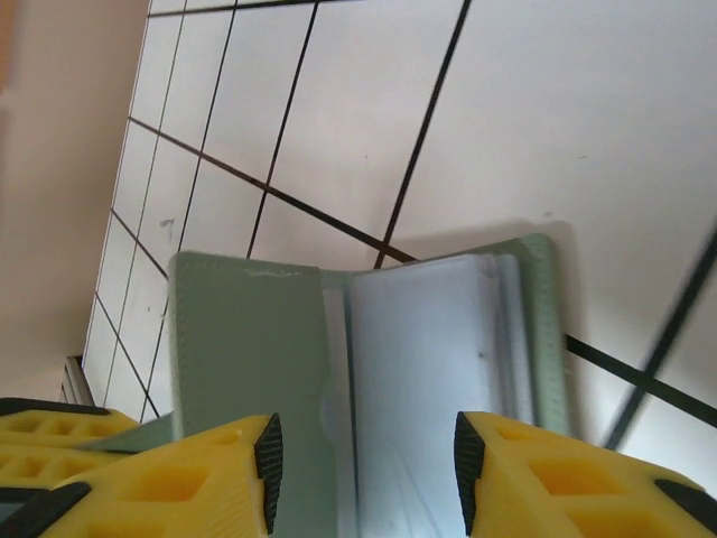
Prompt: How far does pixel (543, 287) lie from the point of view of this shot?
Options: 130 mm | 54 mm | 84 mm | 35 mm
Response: 130 mm

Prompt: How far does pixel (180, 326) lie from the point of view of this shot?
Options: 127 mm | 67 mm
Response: 127 mm

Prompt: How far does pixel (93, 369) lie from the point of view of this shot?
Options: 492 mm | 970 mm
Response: 492 mm

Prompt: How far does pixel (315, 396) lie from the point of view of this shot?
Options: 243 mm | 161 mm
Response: 161 mm

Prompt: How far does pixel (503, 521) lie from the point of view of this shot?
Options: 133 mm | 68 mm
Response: 68 mm

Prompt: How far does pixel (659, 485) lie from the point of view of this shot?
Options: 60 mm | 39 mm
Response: 60 mm

